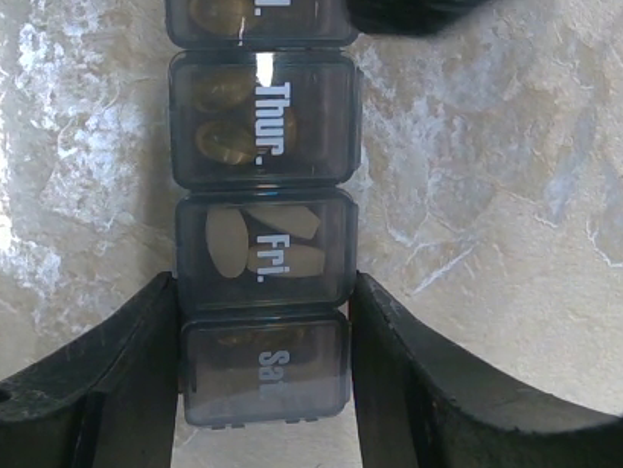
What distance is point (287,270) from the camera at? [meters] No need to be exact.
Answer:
0.13m.
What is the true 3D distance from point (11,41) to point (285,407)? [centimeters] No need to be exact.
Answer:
10cm.
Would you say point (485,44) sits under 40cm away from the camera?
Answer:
Yes.
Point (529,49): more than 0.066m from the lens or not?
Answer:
Yes.
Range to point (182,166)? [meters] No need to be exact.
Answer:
0.12m.
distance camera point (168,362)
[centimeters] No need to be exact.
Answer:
12cm.
